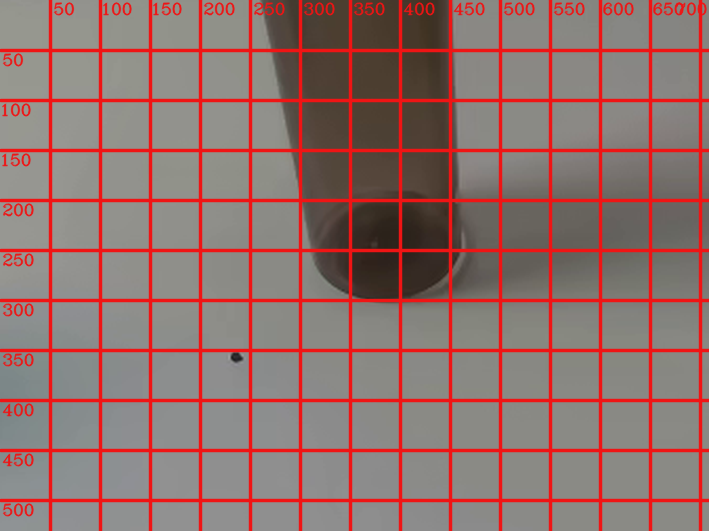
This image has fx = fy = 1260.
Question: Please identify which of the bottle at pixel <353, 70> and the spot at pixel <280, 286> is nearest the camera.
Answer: the bottle at pixel <353, 70>

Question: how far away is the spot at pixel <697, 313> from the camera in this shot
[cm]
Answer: 47.1 cm

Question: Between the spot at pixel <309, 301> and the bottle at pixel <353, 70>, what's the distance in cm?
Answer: 11.9 cm

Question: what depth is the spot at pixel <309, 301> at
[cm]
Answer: 49.8 cm

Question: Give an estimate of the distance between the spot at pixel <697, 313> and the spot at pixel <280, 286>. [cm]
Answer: 16.3 cm

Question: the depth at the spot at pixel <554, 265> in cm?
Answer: 49.7 cm

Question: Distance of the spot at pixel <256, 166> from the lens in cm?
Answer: 55.8 cm

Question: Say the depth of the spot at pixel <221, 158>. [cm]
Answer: 56.5 cm

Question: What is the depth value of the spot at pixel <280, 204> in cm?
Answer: 54.0 cm

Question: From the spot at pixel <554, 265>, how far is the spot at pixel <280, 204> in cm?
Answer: 12.1 cm

